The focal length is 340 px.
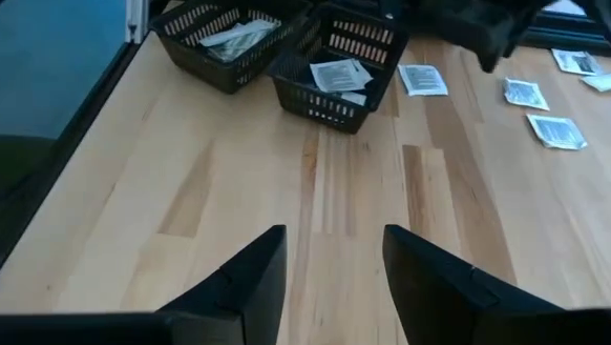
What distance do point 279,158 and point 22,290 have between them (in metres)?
0.225

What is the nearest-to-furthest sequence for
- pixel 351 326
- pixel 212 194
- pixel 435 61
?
pixel 351 326, pixel 212 194, pixel 435 61

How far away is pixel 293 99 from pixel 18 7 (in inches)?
86.45

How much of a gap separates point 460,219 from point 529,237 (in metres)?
0.064

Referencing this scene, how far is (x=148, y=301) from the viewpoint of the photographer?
0.813 feet

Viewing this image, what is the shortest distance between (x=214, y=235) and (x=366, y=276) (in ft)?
0.424

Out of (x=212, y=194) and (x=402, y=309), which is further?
(x=212, y=194)

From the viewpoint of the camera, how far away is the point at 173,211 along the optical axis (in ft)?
0.957

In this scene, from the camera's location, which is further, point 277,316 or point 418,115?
point 418,115

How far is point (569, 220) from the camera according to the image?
320 millimetres

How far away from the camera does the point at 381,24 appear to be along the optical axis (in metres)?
0.401

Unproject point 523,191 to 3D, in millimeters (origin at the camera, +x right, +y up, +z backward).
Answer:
(217, -19, -335)

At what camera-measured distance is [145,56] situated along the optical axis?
0.408m

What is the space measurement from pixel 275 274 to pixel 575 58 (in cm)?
59.0

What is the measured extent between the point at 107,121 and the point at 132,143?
0.042 metres

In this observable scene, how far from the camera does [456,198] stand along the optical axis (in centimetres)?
32.4

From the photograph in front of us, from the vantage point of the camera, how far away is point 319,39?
16.91 inches

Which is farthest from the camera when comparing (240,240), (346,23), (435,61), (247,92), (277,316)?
(435,61)

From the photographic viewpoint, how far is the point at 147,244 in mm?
273

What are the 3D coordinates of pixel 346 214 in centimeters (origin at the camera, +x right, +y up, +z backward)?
(3.7, -3.7, -30.5)

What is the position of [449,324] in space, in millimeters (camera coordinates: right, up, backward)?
(28, -30, -66)

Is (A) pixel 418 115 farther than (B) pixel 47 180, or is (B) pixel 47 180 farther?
(A) pixel 418 115

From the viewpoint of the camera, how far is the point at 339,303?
258 millimetres
